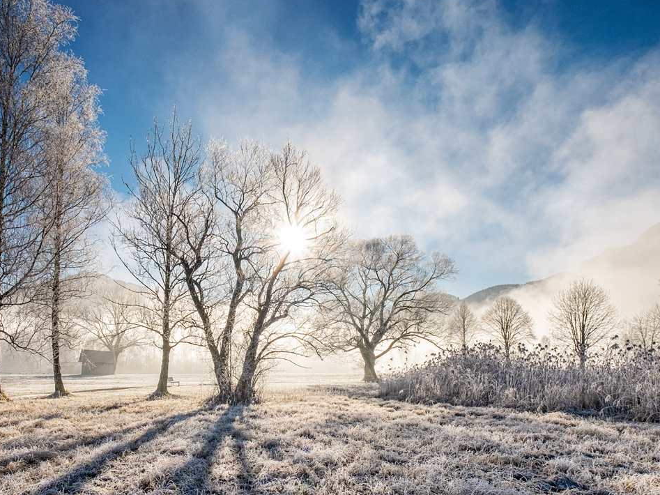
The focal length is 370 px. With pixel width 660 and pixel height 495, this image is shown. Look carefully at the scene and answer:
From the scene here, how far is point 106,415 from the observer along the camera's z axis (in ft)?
24.6

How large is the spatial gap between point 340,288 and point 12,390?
14984 millimetres

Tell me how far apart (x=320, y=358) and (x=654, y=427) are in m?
7.75

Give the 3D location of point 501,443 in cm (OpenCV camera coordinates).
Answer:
(213, 244, 429)

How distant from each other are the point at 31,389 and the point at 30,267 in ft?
32.4

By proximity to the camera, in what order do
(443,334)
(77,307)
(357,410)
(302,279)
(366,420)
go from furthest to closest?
(443,334) > (77,307) > (302,279) > (357,410) > (366,420)

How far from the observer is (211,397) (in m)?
10.4

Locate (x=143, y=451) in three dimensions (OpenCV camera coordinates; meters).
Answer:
(-2.26, 2.53, 4.60)

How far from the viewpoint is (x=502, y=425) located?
566cm

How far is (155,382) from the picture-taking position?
84.5ft

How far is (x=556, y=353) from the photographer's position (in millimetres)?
9641

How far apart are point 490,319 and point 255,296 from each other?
27.2 metres

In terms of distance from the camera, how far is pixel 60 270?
1237cm

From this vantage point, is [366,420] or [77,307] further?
[77,307]

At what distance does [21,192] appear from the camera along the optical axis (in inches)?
424

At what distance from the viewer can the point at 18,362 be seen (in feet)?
226

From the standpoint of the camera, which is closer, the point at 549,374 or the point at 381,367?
the point at 549,374

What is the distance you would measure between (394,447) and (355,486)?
60.6 inches

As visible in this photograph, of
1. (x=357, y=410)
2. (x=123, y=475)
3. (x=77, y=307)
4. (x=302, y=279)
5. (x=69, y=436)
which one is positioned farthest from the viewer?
(x=77, y=307)

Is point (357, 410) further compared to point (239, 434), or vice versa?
point (357, 410)

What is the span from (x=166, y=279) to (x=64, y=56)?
7687 mm

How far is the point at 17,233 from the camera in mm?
10568

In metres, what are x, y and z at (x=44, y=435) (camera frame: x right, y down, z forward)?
(-4.10, 2.75, 5.54)
